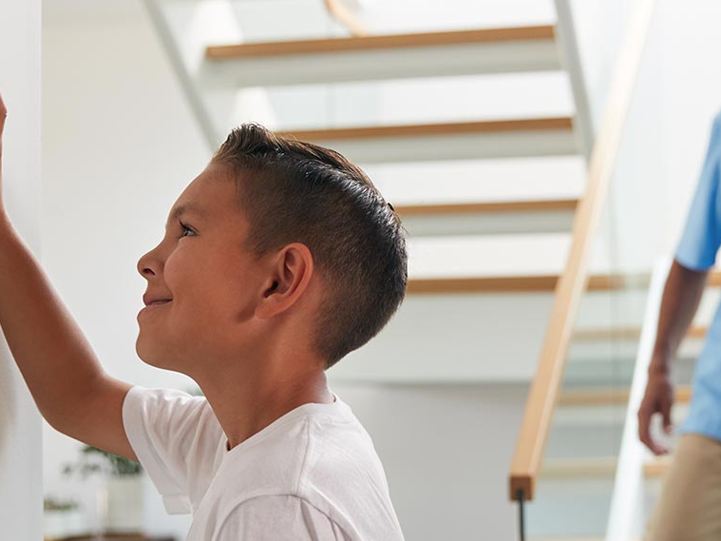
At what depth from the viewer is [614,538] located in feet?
10.7

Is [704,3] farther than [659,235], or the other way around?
[704,3]

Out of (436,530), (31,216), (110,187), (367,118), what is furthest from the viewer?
(110,187)

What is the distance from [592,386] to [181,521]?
10.9 ft

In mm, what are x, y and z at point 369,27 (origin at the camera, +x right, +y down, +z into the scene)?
(38, -925, 5181)

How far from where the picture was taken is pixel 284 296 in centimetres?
110

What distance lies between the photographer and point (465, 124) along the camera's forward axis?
3650 millimetres

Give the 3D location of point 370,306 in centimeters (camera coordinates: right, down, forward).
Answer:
(1, 3, 116)

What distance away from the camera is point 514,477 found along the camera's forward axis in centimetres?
244

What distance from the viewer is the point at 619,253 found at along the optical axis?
341 centimetres

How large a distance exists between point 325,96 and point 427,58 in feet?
1.43

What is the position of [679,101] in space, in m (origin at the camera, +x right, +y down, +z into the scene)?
(1.26, -0.67, 5.29)

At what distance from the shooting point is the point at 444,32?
3442 millimetres

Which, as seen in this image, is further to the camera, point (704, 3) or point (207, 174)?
point (704, 3)

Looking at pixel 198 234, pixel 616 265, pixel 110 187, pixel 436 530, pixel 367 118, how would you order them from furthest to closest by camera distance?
1. pixel 110 187
2. pixel 436 530
3. pixel 367 118
4. pixel 616 265
5. pixel 198 234

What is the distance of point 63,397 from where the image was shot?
4.32 ft

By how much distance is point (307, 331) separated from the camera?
3.71 feet

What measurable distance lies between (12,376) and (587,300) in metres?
1.84

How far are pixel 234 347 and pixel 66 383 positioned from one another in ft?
0.88

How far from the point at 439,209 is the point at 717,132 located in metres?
1.26

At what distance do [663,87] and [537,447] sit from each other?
3.07 m

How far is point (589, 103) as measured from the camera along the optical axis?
353 centimetres
